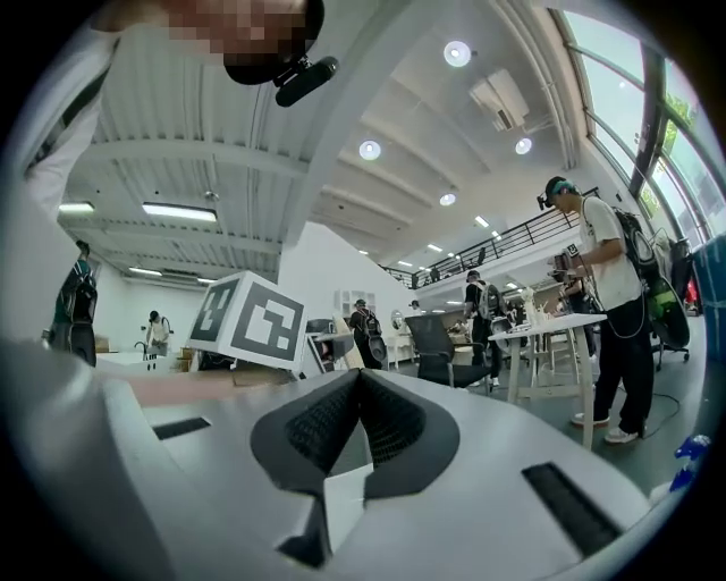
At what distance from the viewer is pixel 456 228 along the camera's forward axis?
17.109 feet

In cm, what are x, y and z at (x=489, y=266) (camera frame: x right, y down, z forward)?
(365.9, -61.5, 433.1)

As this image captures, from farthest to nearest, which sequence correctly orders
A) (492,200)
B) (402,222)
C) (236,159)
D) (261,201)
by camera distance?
(402,222) > (492,200) > (261,201) > (236,159)

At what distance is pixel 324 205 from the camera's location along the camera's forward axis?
5.529m

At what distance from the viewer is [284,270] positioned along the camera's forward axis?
2.729 meters

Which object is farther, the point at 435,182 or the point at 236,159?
the point at 435,182

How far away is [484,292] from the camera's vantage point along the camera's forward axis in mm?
1817

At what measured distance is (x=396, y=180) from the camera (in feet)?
15.611

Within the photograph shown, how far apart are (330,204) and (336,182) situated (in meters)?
0.946

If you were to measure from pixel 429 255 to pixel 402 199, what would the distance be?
261.2 cm

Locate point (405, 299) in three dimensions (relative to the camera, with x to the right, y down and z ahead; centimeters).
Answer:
(122.3, 34.8, 494.5)

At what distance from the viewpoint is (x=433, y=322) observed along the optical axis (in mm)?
1577

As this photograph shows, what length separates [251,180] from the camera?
1648 mm

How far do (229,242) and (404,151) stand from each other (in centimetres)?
468.0

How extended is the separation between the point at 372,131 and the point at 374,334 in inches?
181.05

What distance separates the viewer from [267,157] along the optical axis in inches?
52.24

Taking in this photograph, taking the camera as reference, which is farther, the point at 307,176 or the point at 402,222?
the point at 402,222

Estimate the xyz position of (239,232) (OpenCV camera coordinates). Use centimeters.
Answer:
(-215.3, -95.8, 252.4)

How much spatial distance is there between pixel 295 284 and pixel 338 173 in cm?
360.3

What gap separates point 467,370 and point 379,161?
5.170m

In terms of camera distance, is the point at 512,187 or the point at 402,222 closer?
the point at 512,187

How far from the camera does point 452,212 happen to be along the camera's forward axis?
5305 mm

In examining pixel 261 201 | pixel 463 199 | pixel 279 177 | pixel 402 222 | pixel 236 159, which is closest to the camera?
pixel 236 159
